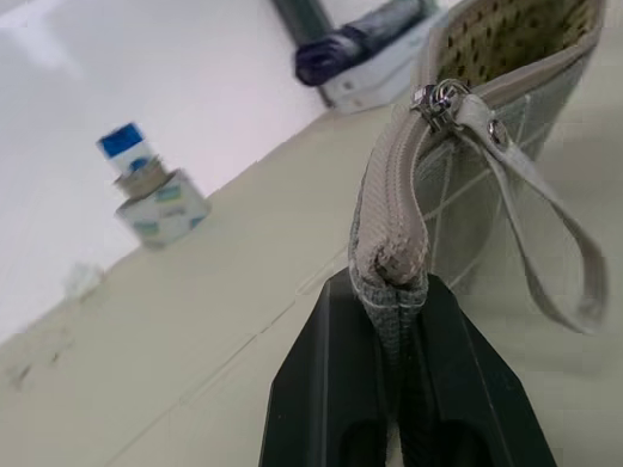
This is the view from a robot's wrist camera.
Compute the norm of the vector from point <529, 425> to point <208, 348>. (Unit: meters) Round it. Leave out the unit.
0.26
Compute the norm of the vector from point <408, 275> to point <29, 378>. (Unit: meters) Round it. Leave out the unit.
0.46
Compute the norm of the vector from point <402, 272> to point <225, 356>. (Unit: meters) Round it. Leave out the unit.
0.23
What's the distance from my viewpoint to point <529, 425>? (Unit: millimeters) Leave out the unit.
60
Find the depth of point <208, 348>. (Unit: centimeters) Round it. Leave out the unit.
30
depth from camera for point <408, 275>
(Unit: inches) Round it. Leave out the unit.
3
